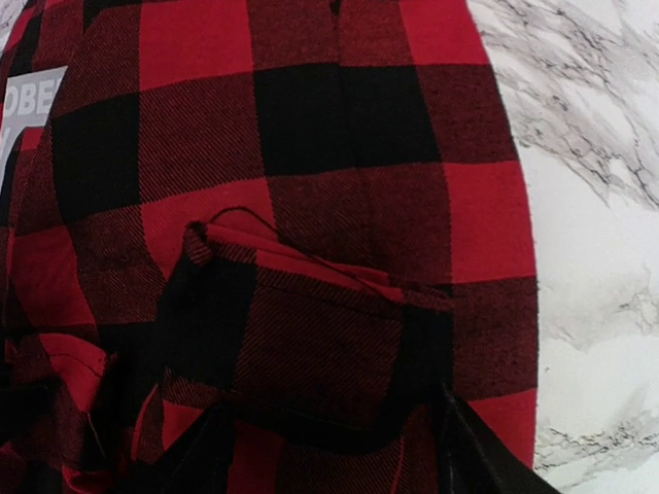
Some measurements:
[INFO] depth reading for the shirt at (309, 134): 103 mm
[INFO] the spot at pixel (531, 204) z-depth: 111 mm
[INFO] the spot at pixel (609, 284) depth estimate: 104 mm
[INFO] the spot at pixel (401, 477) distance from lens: 90 mm
